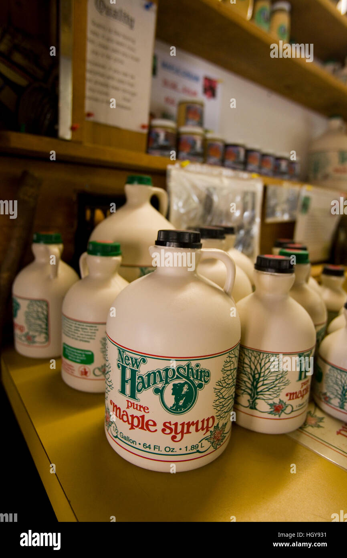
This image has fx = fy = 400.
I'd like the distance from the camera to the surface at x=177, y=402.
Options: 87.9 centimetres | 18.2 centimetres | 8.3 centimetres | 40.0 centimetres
40.0 centimetres
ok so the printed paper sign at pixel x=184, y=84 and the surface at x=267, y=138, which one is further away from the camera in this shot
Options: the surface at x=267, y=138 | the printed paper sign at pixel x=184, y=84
the surface at x=267, y=138
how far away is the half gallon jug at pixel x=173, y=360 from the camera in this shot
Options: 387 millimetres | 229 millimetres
387 millimetres
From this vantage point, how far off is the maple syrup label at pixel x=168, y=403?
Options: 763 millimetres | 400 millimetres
400 millimetres
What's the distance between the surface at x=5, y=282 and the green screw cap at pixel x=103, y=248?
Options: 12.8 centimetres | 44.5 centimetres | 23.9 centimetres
23.9 centimetres
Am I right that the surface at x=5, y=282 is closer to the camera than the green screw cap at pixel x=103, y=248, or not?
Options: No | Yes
No
